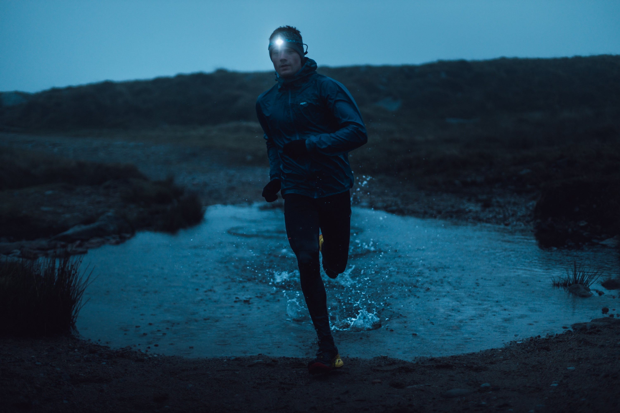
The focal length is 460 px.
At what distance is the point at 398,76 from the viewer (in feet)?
145

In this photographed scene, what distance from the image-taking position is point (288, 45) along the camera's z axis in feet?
9.64

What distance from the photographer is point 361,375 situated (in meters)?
2.71

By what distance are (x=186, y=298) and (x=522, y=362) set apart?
3.11 metres

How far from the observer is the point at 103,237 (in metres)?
7.27

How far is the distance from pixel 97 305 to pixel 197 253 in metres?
1.97

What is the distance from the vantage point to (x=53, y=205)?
866cm

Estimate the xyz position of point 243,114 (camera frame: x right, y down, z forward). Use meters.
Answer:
(-5.16, -7.12, 35.66)

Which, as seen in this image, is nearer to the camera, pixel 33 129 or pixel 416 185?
pixel 416 185

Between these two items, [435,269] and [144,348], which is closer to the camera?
[144,348]

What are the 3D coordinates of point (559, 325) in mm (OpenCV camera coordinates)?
(1848, 879, 3420)

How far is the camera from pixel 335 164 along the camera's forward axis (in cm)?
295

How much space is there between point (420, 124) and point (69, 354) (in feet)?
89.0

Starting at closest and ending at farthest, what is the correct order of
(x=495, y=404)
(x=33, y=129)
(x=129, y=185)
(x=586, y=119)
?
(x=495, y=404), (x=129, y=185), (x=586, y=119), (x=33, y=129)

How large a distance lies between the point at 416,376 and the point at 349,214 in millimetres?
1082

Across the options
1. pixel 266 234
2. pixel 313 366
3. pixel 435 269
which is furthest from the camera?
pixel 266 234

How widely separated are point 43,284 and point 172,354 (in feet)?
3.79

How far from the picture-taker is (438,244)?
20.5 feet

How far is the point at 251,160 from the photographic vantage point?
58.8ft

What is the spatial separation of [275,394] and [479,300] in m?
2.36

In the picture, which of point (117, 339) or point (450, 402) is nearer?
point (450, 402)

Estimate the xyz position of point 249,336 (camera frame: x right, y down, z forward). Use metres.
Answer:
(-0.47, 1.01, 3.60)

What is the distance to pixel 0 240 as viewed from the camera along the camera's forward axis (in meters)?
7.08
